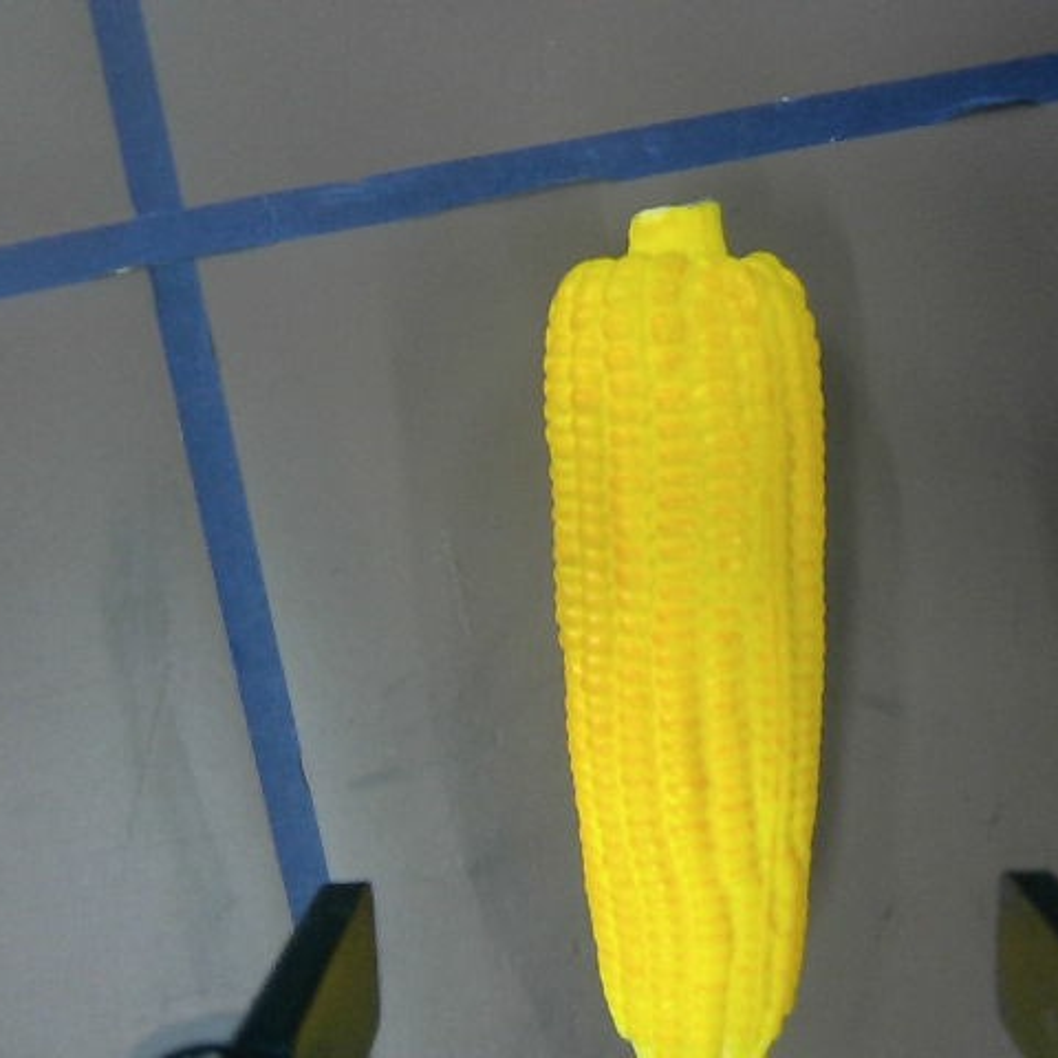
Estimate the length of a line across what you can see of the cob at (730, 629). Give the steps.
Real span ~ 4.8 cm
Edge pixels: (558, 635), (825, 627)
Span in pixels = sqrt((825 - 558)**2 + (635 - 627)**2) = 267 px
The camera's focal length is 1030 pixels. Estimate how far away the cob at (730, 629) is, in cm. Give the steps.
Distance from the camera = focal length * real span / span in pixels = 1030 * 4.8 / 267 = 18.5 cm
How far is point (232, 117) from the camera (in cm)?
19.9
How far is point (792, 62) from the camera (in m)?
0.202
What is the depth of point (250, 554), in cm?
21.0
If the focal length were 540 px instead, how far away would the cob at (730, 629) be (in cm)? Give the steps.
Distance from the camera = focal length * real span / span in pixels = 540 * 4.8 / 267 = 9.7 cm
